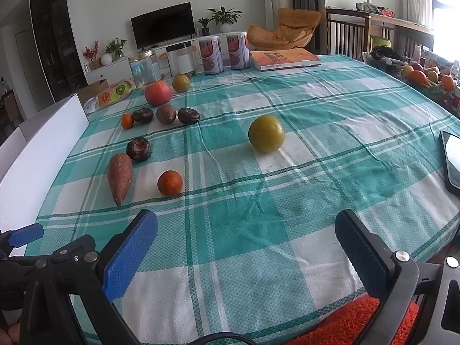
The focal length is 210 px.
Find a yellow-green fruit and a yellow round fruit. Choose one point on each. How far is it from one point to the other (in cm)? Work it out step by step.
Yellow-green fruit: pixel (265, 133), depth ≈ 27.4 cm
Yellow round fruit: pixel (180, 84), depth ≈ 50.8 cm
Gap across the image ≈ 24.5 cm
Depth gap = 50.8 - 27.4 = 23.4 cm
Straight-line distance = √(gap across the image² + depth gap²) = √(24.5² + 23.4²) = 33.9 cm
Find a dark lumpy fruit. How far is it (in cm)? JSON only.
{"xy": [188, 116], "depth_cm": 36.9}
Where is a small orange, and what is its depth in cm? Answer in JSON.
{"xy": [169, 184], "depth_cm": 23.3}
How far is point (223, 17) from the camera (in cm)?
243.4
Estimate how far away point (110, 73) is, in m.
2.380
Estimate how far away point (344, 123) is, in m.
0.334
